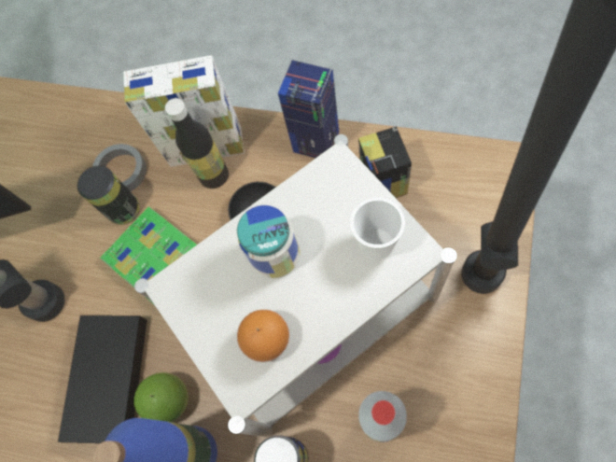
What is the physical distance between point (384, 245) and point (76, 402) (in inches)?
23.34

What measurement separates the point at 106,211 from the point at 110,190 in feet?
0.190

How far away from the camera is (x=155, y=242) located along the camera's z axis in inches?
40.84

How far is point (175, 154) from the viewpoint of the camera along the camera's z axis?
3.543ft

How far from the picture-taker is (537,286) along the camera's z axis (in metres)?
1.684

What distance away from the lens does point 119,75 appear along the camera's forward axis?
214.8 centimetres

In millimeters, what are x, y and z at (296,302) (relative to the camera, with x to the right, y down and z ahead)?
(-16, 98, 766)

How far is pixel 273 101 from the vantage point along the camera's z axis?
2.033m

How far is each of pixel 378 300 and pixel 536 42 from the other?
64.39 inches

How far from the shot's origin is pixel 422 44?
6.742 feet

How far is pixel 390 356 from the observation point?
937 mm

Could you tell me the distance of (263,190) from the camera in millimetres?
1058

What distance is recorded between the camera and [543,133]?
51.6 centimetres

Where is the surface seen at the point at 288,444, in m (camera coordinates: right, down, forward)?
(-0.027, 0.303, 0.788)

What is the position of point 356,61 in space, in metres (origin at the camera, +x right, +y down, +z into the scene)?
(0.176, -0.618, 2.058)

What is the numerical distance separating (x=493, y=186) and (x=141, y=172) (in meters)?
0.669

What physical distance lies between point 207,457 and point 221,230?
0.353 meters
